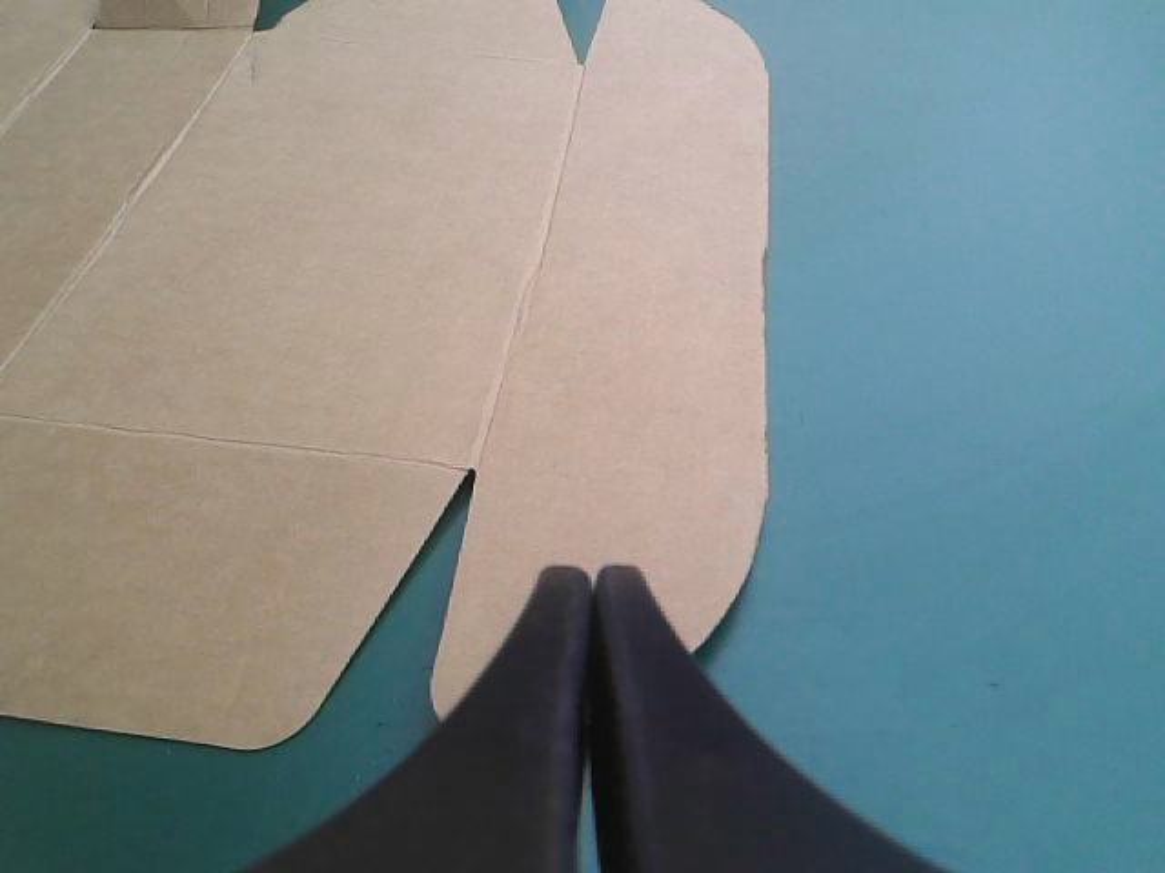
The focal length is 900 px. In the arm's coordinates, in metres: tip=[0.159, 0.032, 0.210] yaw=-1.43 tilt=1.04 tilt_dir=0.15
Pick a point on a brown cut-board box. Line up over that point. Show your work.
Brown cut-board box: at (386, 250)
Where the gripper would land: (590, 861)
Gap right in the picture ≈ -0.087 m
Gap up in the picture ≈ 0.229 m
Picture right, in the arm's axes = (cos(yaw), sin(yaw)) = (cos(-1.43), sin(-1.43)) = (0.140, -0.990)
Picture up, in the arm's axes = (-sin(yaw), cos(yaw)) = (0.990, 0.140)
Move = gap right × picture right + gap up × picture up = -0.087 × (0.140, -0.990) + 0.229 × (0.990, 0.140) = (0.215, 0.118) m
Goal = tip + move = (0.159, 0.032) + (0.215, 0.118) = (0.374, 0.150) m
Distance to move = √(0.215² + 0.118²) = 0.245 m
Already lined up (within 0.02 m)? 0.245 ≥ 0.02, so no
